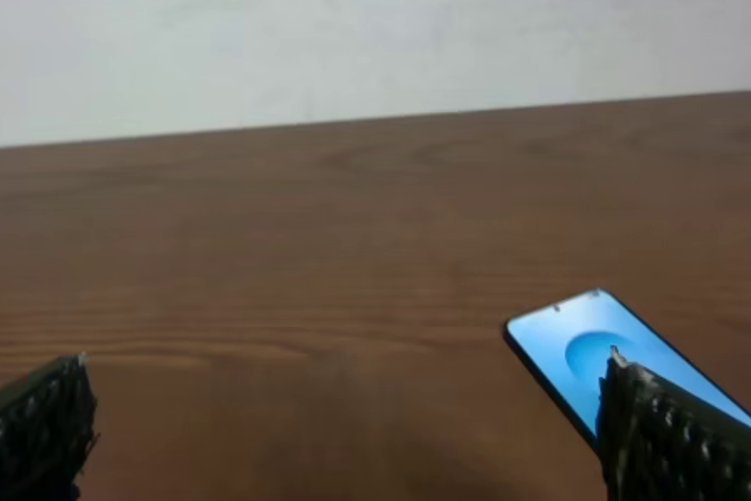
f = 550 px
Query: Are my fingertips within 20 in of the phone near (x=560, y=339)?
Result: Yes.
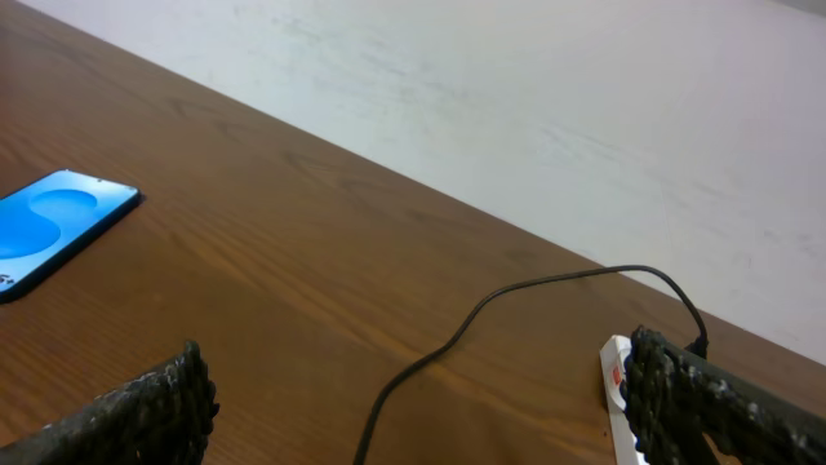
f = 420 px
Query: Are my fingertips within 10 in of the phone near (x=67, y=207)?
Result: No.
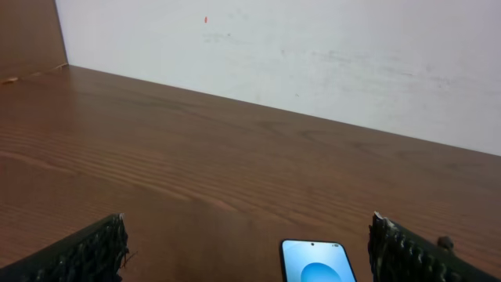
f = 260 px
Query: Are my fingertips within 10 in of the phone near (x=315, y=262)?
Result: Yes.
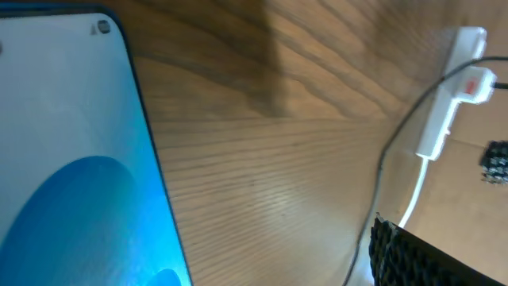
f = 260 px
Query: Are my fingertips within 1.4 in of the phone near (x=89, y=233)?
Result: No.
